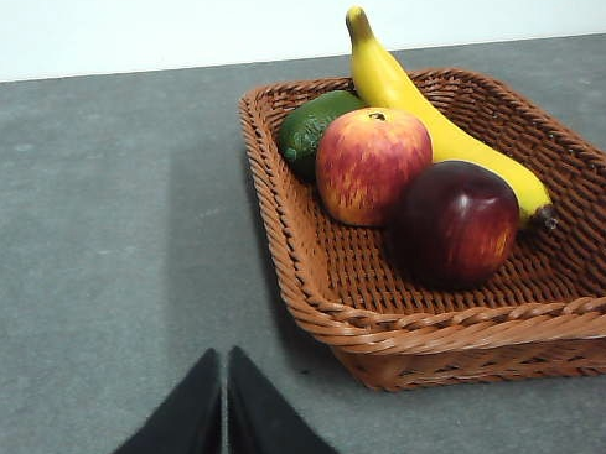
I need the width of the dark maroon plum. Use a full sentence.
The span of the dark maroon plum from edge to edge is 5.9 cm.
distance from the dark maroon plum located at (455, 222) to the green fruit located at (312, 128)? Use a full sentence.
The segment joining the dark maroon plum and the green fruit located at (312, 128) has a length of 13.9 cm.
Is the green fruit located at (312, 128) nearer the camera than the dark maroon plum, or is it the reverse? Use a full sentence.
The nearer to the camera, of the green fruit located at (312, 128) and the dark maroon plum, is the dark maroon plum.
